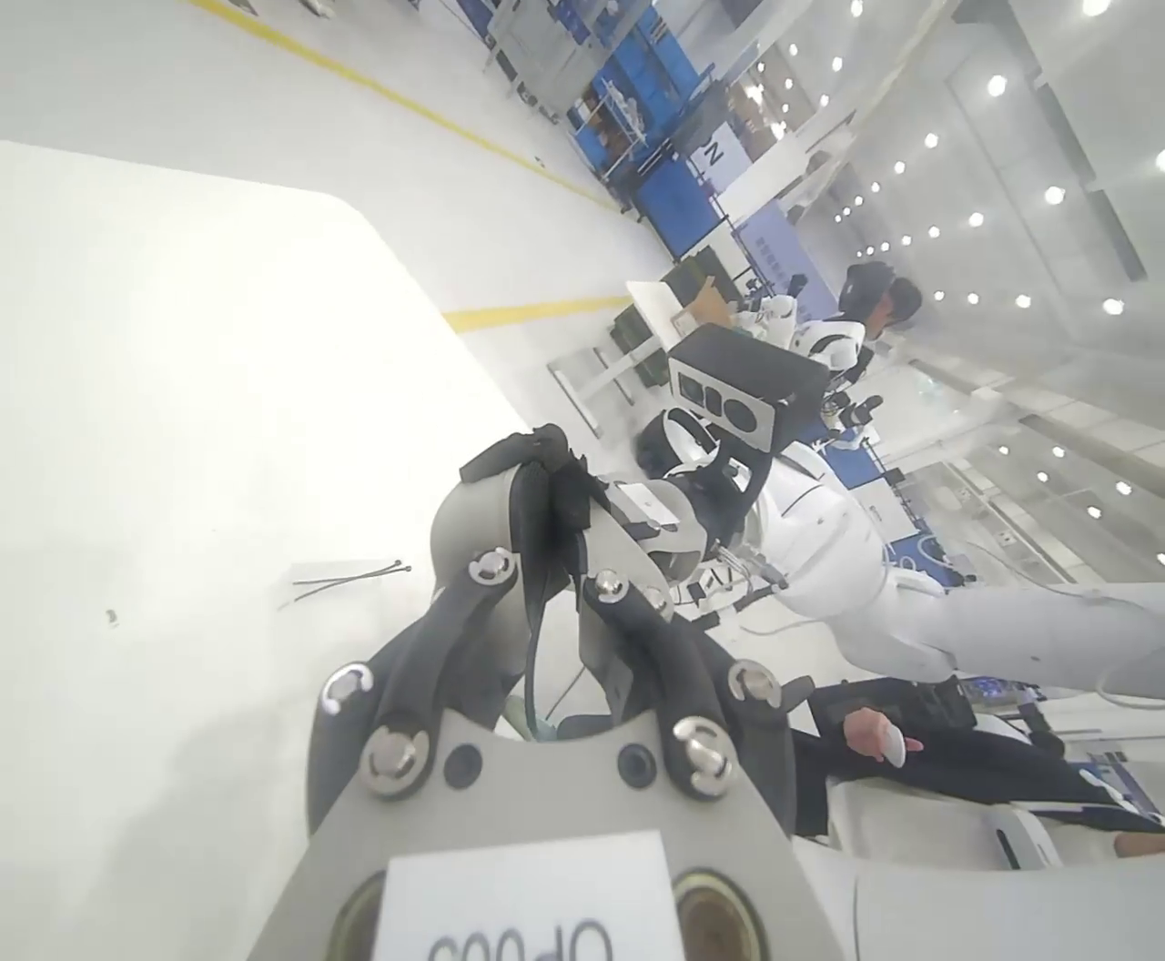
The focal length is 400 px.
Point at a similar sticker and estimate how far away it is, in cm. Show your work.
Location: (523, 900)
Endpoints: (380, 895), (673, 895)
Size in pixels = 673 − 380 = 293 px
True size ≈ 3.4 cm
Depth = focal length × true size ÷ size in pixels = 400 × 3.4 ÷ 293 = 4.6 cm
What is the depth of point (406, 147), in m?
2.173
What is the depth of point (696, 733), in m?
0.061
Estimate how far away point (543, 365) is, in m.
2.233
